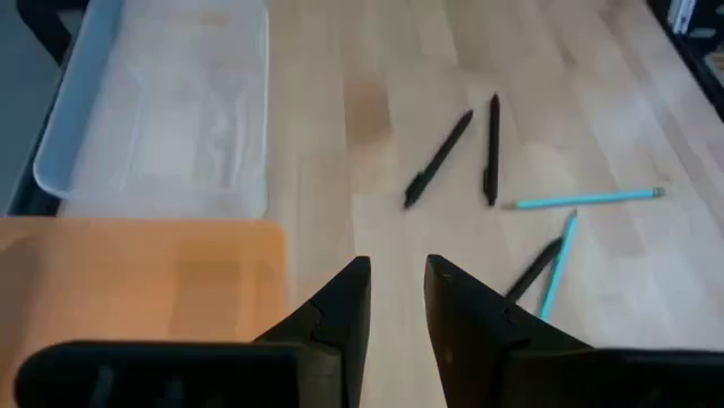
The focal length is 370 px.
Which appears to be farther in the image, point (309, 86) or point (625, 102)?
point (625, 102)

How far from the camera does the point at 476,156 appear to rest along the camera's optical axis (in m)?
0.370

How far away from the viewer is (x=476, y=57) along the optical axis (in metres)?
0.438

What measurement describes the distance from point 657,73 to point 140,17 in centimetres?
62.9

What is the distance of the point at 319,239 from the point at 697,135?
461mm

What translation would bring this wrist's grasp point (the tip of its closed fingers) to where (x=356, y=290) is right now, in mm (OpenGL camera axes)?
(-12, 1, 31)

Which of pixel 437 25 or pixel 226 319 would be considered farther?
pixel 437 25

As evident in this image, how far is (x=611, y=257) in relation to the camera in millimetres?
338

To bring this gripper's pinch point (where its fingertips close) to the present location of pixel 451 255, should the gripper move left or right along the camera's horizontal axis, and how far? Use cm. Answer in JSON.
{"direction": "right", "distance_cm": 6.5}

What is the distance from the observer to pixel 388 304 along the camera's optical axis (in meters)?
0.292

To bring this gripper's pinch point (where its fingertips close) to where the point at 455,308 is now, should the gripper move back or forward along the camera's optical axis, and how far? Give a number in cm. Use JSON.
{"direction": "back", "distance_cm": 3.2}

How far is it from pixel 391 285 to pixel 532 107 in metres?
0.268

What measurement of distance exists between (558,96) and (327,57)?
271mm

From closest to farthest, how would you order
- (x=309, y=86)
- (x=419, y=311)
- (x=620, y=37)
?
1. (x=419, y=311)
2. (x=309, y=86)
3. (x=620, y=37)

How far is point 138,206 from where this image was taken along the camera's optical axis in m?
0.297

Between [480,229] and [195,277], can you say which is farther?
[480,229]

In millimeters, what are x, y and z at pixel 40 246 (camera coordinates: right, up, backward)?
(-216, -26, -240)

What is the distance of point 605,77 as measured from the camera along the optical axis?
45.2 cm

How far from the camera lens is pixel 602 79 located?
1.474ft

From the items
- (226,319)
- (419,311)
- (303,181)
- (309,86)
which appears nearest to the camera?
(226,319)

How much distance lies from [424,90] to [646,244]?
0.269 m

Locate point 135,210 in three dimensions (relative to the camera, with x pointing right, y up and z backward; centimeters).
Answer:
(-18.7, -0.2, -29.5)

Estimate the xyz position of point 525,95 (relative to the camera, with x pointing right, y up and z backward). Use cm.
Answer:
(18.4, 12.8, -41.9)

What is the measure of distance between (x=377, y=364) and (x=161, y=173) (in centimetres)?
23.8

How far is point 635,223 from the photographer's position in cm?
35.9

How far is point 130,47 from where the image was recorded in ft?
1.214

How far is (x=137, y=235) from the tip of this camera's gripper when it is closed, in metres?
0.206
